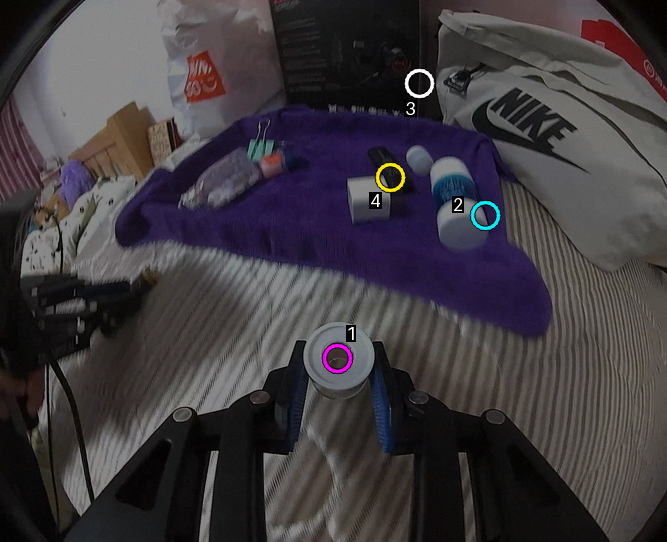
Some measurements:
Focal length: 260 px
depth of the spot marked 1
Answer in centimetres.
about 10.6 centimetres
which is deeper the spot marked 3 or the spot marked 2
the spot marked 3
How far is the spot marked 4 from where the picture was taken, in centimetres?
about 20.8 centimetres
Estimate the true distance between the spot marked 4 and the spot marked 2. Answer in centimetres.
about 9.0 centimetres
